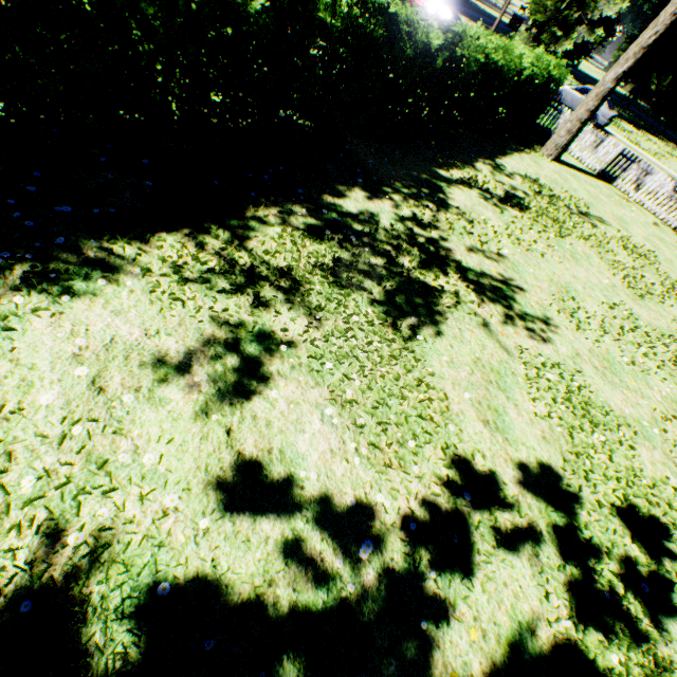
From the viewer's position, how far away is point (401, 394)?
4246mm

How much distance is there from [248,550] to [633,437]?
5.98 meters

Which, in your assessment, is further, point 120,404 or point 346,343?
point 346,343

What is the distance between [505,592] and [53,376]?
471cm

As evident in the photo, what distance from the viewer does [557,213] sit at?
34.1 ft

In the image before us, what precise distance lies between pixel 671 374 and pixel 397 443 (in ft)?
22.7

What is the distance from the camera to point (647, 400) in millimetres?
6188

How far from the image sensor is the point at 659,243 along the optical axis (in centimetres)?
1253

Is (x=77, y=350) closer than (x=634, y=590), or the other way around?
(x=77, y=350)

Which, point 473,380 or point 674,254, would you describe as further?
point 674,254

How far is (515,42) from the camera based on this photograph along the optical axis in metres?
11.7

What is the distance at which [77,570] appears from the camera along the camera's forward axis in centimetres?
238

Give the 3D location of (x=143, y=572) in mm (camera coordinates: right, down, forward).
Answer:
(-1435, 1722, 2488)

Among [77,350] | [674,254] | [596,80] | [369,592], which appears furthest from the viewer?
[596,80]

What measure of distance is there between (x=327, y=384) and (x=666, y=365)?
7.78 m

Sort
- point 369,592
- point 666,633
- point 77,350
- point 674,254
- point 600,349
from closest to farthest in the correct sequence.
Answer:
point 369,592
point 77,350
point 666,633
point 600,349
point 674,254

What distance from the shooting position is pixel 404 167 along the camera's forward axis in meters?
8.36

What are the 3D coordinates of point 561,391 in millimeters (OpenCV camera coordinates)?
(3577, 858, 5438)

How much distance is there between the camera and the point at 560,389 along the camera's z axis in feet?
17.9

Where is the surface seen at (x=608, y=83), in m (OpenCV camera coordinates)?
(9.55, -9.03, 11.96)

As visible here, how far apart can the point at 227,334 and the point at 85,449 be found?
1.67 m

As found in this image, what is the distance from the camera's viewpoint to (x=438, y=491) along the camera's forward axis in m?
3.69

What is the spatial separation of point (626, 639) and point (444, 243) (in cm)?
609
